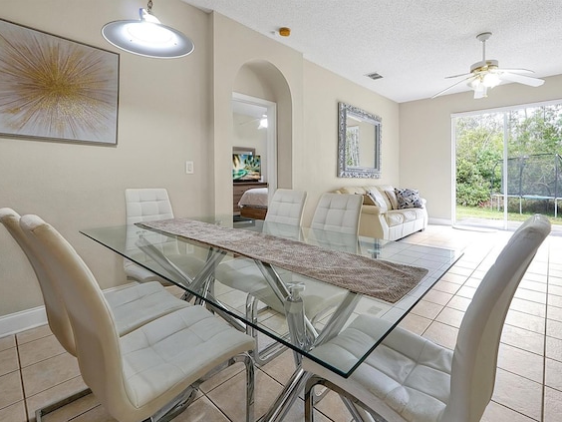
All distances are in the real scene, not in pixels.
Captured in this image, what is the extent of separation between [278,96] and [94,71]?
88.3 inches

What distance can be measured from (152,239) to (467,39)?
4.19 metres

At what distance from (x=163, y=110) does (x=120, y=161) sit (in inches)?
25.1

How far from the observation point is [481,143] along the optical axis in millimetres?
5844

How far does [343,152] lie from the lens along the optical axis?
5051 millimetres

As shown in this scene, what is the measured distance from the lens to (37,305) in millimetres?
2308

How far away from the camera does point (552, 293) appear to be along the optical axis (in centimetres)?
269

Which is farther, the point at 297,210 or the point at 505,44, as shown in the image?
the point at 505,44

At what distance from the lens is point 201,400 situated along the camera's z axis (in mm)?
1501

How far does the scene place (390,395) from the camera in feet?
2.76

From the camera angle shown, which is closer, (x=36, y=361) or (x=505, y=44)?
(x=36, y=361)

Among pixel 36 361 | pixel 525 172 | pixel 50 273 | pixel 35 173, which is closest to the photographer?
pixel 50 273

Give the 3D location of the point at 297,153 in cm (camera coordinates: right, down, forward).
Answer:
(23, -79, 412)

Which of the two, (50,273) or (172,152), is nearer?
(50,273)

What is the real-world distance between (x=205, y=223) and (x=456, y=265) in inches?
118

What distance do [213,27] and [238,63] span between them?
1.33 feet

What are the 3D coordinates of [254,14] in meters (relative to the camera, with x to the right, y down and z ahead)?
(-0.27, -2.02, 3.13)

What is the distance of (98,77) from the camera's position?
2.48 meters

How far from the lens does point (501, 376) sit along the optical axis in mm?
1610

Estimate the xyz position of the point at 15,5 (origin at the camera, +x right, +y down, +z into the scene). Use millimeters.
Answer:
(-1797, -1391, 2119)

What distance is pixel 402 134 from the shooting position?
687 centimetres

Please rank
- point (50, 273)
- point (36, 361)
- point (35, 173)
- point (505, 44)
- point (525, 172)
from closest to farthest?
1. point (50, 273)
2. point (36, 361)
3. point (35, 173)
4. point (505, 44)
5. point (525, 172)

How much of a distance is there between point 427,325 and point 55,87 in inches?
128
